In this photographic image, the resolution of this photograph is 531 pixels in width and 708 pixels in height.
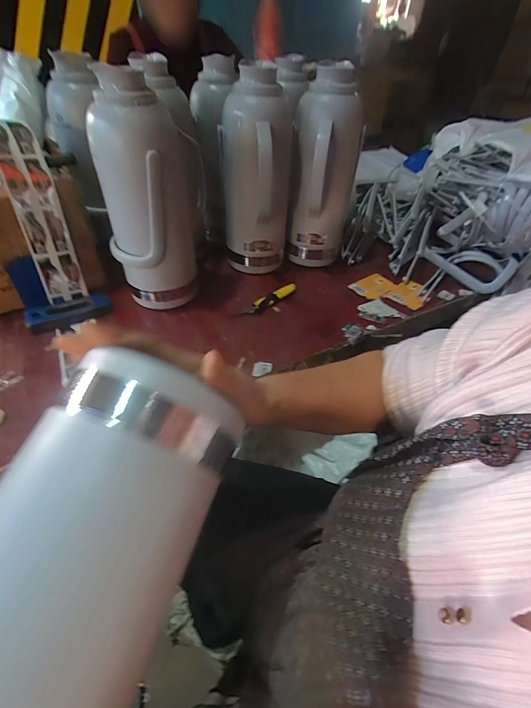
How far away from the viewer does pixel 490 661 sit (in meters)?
0.16

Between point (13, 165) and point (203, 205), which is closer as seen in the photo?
point (13, 165)

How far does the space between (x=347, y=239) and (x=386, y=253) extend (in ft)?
0.37

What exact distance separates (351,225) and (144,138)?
21.75 inches

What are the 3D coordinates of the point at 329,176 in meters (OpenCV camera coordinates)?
(0.143, -0.399, 0.745)

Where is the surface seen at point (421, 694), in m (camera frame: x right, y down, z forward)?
(0.083, 0.181, 0.176)

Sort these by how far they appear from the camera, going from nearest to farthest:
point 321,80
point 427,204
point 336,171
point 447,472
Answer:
point 447,472 → point 321,80 → point 336,171 → point 427,204

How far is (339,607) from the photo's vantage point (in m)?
0.23

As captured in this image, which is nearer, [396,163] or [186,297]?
[186,297]

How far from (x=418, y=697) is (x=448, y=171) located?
3.263 ft

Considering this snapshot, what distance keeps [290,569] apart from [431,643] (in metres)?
0.24

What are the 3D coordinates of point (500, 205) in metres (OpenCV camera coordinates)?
(0.543, -0.341, 0.764)

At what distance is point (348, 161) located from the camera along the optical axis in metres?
0.75

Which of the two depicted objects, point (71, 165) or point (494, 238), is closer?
point (71, 165)

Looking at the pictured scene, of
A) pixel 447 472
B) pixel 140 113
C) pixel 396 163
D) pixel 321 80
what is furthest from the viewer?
pixel 396 163

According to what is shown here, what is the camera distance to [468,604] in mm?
182

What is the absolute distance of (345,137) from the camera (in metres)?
0.69

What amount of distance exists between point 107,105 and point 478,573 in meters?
0.63

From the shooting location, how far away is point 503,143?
2.502ft

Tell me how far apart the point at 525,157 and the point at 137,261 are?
0.86m

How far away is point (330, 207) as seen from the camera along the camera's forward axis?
817mm

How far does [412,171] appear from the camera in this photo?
1223mm

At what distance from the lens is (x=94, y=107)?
18.05 inches
